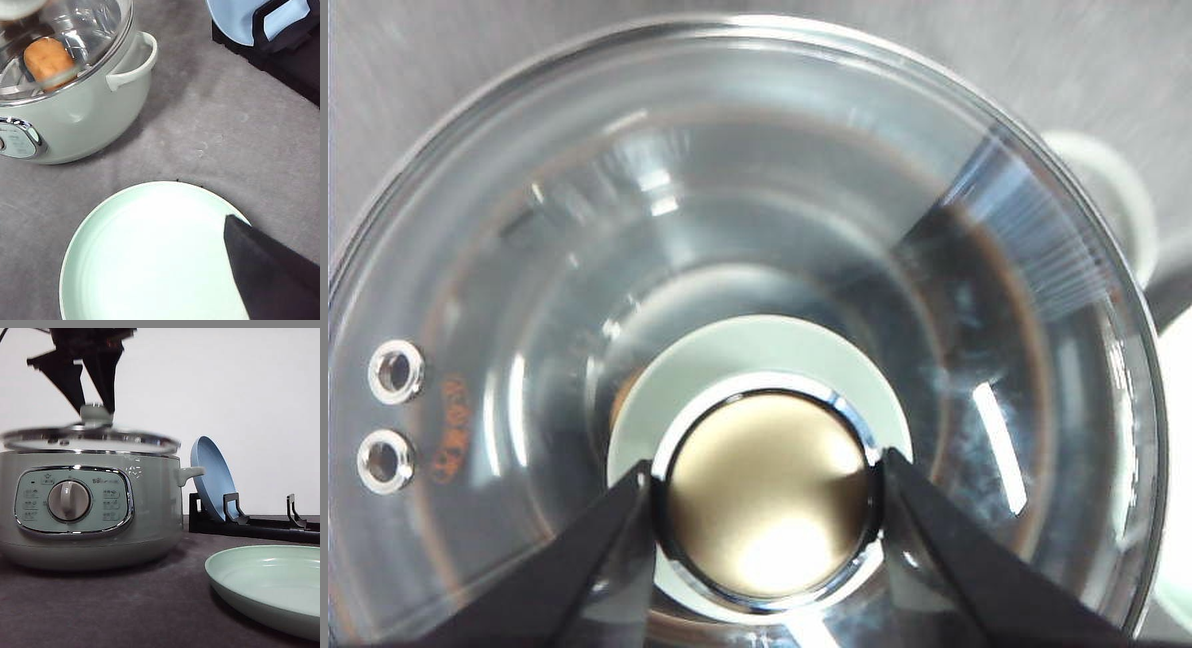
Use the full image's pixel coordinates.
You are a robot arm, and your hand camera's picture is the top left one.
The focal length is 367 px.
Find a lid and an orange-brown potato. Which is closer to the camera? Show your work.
Lid: at (80, 11), depth ≈ 51.2 cm
Orange-brown potato: at (50, 61), depth ≈ 45.5 cm
Depths: 45.5 < 51.2
Closer: orange-brown potato
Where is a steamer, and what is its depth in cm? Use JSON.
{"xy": [80, 121], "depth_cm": 40.0}
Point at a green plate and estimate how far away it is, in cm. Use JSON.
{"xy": [161, 272], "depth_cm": 36.7}
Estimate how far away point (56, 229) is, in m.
0.43
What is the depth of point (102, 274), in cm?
37.8
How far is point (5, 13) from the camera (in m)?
0.40
